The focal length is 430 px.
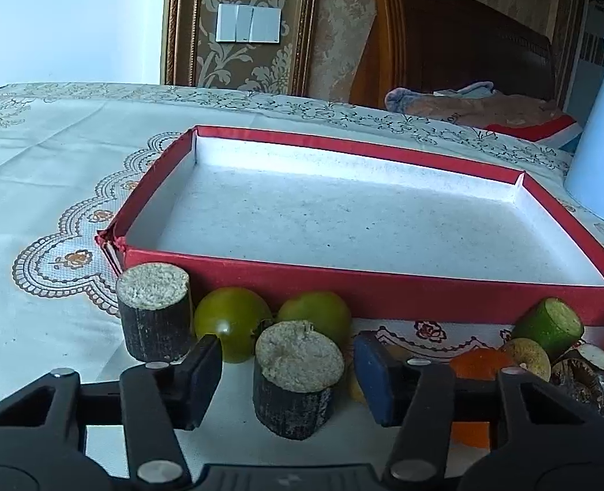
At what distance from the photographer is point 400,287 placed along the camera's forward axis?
207 millimetres

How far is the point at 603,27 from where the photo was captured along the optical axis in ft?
8.14

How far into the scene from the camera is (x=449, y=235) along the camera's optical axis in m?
0.32

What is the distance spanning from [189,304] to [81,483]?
129 mm

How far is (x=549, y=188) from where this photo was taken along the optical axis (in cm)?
46.5

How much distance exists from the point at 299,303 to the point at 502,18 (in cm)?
203.7

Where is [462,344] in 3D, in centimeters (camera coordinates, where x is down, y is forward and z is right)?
(5.3, 21.7, 8.7)

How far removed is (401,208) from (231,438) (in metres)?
0.24

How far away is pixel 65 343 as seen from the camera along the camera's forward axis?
176 millimetres

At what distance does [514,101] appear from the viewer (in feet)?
4.95

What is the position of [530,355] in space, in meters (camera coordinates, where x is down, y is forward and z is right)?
(0.051, 0.178, 0.108)

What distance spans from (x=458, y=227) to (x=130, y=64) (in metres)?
0.78

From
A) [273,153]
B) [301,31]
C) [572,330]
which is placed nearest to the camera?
[572,330]

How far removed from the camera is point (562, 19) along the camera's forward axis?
2203mm

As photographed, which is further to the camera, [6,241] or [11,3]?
[11,3]

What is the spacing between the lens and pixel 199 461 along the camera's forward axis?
0.14m

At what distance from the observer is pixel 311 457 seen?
0.15 m

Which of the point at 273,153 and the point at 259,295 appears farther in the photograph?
the point at 273,153

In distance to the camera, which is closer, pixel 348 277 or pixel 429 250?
pixel 348 277

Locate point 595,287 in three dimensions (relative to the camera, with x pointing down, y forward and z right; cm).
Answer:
(2.6, 21.7, 17.8)

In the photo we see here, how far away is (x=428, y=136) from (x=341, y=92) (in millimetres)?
779

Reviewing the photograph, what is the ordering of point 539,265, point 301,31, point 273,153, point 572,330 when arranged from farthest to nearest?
point 301,31 → point 273,153 → point 539,265 → point 572,330

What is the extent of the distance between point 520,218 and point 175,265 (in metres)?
0.31
